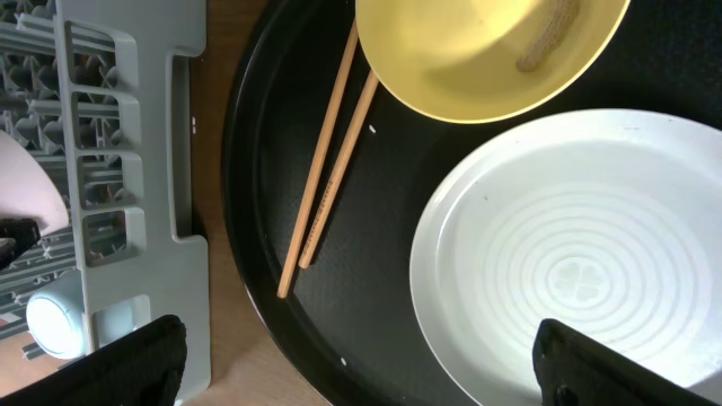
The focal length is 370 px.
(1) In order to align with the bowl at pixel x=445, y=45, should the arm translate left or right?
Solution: right
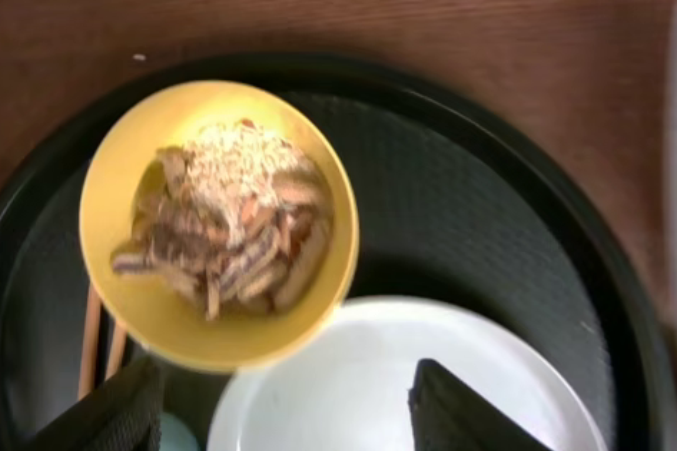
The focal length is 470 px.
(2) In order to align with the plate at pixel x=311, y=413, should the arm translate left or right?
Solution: right
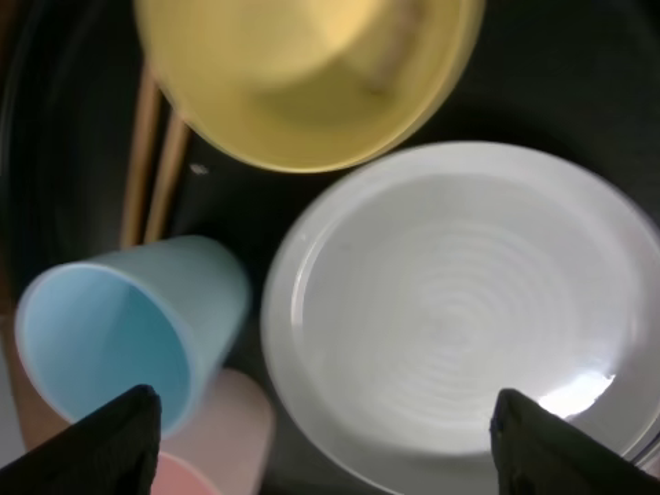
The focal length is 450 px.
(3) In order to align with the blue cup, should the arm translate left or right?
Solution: left
